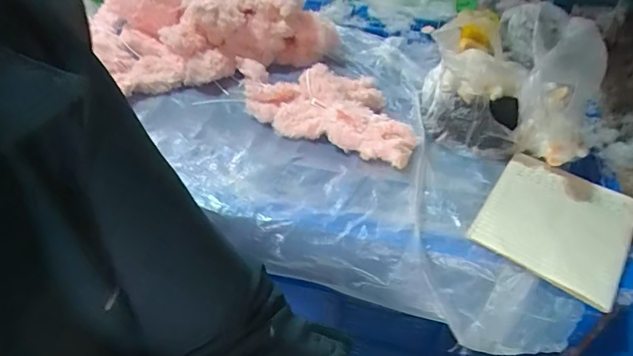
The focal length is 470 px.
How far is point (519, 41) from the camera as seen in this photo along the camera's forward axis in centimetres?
78.0

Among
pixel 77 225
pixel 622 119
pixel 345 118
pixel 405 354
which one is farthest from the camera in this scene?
pixel 622 119

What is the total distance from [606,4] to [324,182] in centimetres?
99.2

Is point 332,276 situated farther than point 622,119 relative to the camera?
No

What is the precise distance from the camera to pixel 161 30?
810mm

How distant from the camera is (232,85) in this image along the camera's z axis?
2.683 ft

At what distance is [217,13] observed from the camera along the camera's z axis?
2.540ft

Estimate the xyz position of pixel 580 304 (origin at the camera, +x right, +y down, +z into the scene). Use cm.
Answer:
(30.8, 14.8, 55.1)

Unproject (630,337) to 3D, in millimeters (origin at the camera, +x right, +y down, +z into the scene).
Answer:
(362, 184, 546)

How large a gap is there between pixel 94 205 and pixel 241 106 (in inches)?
22.50

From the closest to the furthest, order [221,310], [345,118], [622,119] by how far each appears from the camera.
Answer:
[221,310] → [345,118] → [622,119]

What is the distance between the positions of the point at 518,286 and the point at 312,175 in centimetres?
30.1

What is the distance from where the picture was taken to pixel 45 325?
196 millimetres

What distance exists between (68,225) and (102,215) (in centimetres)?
2.0

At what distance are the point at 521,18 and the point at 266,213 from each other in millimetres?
579

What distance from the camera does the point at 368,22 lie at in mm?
960

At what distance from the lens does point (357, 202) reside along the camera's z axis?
635mm

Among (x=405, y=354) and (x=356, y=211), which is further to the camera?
(x=405, y=354)

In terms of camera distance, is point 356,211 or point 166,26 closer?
point 356,211

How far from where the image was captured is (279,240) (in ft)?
1.980

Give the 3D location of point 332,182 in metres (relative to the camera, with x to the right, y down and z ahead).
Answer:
(0.022, 0.006, 0.658)

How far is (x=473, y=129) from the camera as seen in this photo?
2.260 ft

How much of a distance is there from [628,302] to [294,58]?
61.5cm
